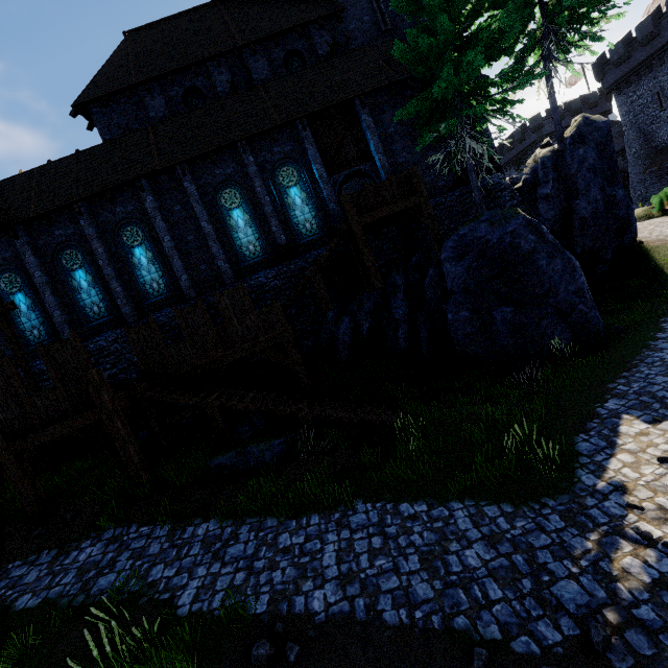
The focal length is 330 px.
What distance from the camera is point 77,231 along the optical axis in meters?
15.7

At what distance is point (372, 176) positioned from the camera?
653 inches

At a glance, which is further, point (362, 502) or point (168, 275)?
point (168, 275)

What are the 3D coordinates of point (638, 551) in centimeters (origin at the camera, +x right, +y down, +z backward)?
(478, 342, -525)

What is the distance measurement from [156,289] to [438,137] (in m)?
15.9

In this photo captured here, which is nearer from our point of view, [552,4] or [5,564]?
[5,564]

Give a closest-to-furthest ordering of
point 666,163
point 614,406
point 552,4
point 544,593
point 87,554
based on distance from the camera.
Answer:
point 544,593 → point 87,554 → point 614,406 → point 552,4 → point 666,163

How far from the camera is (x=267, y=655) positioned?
506 cm

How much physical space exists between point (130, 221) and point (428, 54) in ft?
48.4

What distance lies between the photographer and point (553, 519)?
6352 millimetres

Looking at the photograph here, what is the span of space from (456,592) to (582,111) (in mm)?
58811

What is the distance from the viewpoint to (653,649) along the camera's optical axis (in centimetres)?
411

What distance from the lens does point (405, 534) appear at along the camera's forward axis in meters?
6.83

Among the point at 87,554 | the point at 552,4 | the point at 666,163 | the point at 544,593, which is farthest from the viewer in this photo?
the point at 666,163

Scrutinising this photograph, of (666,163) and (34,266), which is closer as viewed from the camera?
(34,266)

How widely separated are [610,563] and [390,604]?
11.5 feet

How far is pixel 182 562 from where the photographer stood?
7.42m

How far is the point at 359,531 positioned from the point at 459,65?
15872 millimetres

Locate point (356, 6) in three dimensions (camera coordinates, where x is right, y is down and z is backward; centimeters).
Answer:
(126, -1843, -1881)

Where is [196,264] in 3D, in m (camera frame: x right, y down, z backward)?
(-6.68, -3.38, -16.25)

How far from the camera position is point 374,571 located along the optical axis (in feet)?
20.0

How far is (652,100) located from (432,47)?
33.2m

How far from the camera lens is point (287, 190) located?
53.8ft
